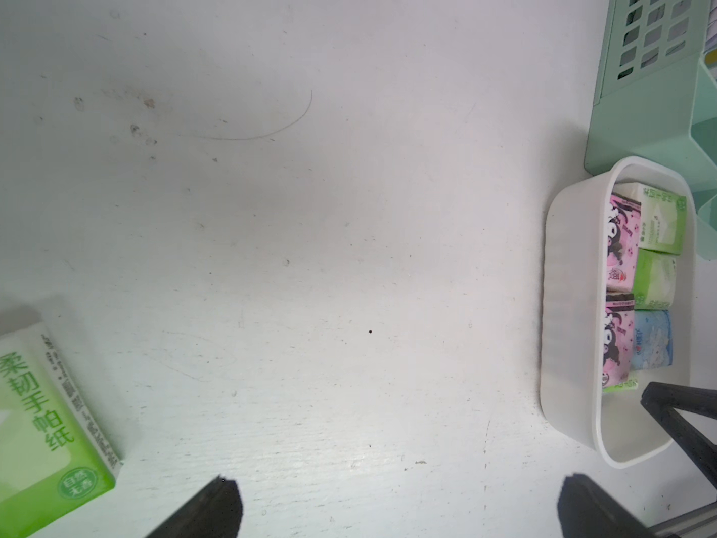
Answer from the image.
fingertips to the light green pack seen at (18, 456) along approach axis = 0.030m.
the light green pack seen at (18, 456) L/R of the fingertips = Left.
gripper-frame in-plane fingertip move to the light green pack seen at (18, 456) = Left: 0.150m; down: 0.023m.
